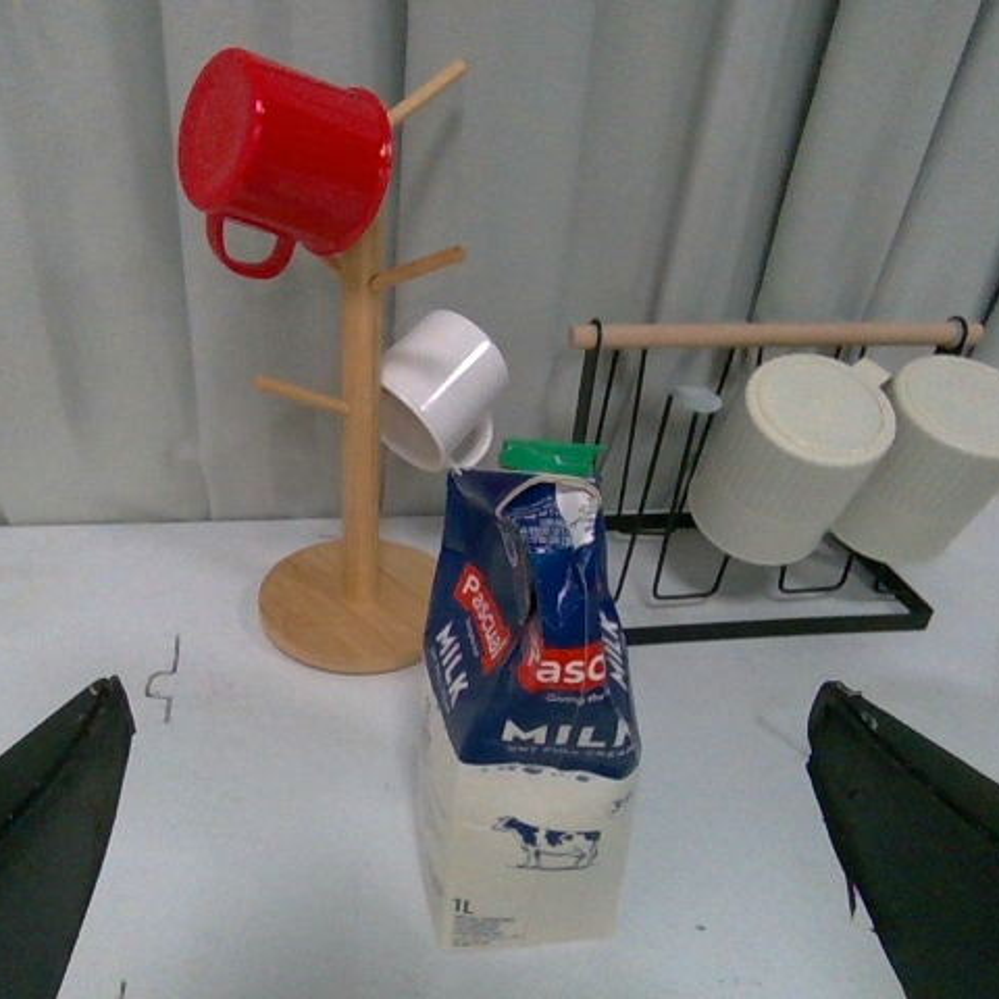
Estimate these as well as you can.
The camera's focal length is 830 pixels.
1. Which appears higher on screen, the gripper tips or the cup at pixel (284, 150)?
the cup at pixel (284, 150)
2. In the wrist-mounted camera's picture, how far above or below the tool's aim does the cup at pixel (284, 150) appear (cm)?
up by 2.9
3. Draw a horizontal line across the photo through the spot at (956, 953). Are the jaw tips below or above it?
above
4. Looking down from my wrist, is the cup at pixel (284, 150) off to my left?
yes
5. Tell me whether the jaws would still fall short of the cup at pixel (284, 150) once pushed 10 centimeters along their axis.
yes
